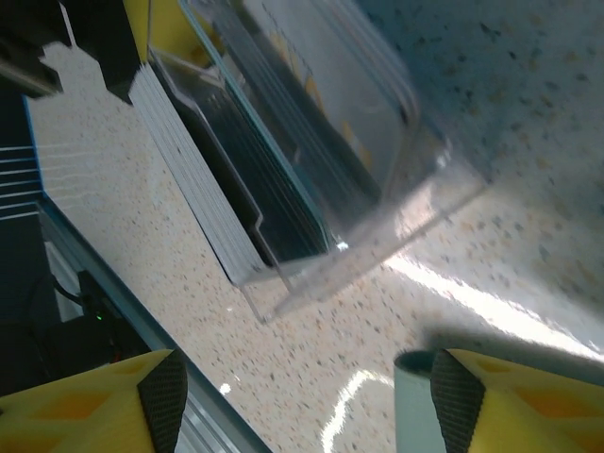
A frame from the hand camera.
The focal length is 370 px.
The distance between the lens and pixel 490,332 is 4.8 inches.
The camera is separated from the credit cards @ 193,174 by 4.8 inches.
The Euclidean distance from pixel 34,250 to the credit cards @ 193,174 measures 26.2 inches.
